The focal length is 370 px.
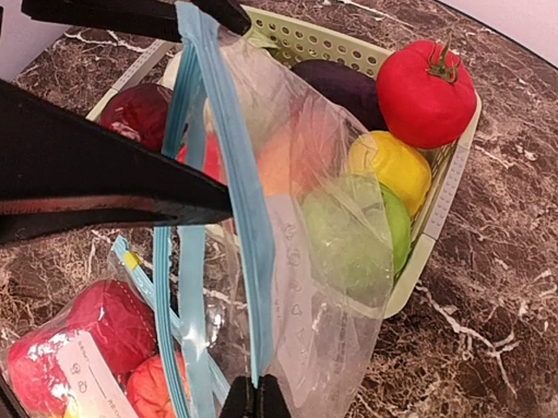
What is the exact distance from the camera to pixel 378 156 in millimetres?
266

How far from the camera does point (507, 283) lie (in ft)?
0.960

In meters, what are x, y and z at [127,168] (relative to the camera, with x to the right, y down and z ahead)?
(-0.028, -0.008, 0.066)

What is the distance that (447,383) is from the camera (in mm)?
265

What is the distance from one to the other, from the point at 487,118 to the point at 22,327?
1.770ft

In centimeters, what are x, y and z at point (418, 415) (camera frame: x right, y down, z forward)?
(11.5, 16.6, 25.8)

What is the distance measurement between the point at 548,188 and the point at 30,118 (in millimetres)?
423

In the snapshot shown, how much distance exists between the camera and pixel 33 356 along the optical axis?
0.732ft

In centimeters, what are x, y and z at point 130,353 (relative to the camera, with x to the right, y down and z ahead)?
(-10.3, 10.2, 23.6)

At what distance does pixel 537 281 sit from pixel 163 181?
13.79 inches

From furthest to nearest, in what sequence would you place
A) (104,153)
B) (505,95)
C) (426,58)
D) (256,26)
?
(505,95), (256,26), (426,58), (104,153)

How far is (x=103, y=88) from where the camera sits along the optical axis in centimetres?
42.2

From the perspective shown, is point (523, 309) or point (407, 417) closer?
point (407, 417)

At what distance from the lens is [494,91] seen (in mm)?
375

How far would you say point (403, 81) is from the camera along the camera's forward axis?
238 millimetres

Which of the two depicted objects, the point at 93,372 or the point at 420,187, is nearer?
the point at 93,372

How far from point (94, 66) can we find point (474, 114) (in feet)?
1.513

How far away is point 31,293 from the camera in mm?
320

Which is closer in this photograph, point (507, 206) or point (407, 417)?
point (407, 417)

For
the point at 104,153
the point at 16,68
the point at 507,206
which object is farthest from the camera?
the point at 16,68

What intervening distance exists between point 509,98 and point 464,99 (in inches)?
8.00

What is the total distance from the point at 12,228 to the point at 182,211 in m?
0.044

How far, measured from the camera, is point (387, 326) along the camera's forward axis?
0.948ft
